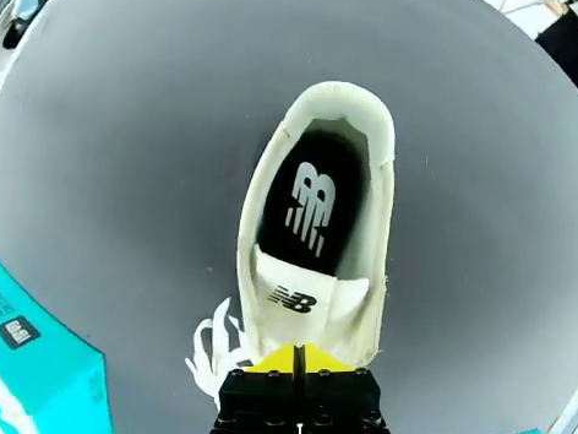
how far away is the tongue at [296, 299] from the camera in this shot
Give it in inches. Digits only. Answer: 4.2
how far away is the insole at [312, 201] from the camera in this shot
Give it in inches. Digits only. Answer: 6.8
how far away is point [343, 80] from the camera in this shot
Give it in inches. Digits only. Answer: 8.3
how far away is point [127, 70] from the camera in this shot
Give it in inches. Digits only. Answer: 8.6
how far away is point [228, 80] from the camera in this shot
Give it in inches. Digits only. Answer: 8.4
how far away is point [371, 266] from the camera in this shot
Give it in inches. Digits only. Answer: 4.9
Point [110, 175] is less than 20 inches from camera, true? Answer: Yep
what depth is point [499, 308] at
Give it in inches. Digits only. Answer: 8.0
